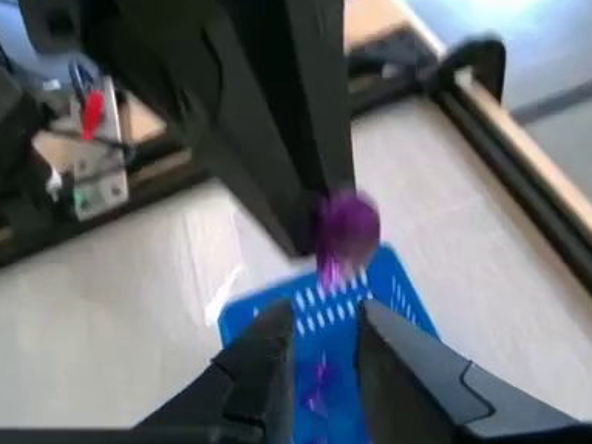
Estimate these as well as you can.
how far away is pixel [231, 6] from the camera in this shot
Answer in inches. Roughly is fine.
5 inches.
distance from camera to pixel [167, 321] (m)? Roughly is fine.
0.38 meters.
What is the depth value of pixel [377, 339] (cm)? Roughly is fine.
9 centimeters.
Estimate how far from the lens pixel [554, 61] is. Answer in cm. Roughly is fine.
164 centimeters.
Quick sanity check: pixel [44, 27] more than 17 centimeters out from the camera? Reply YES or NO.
NO.
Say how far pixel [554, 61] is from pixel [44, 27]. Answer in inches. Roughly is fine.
72 inches.
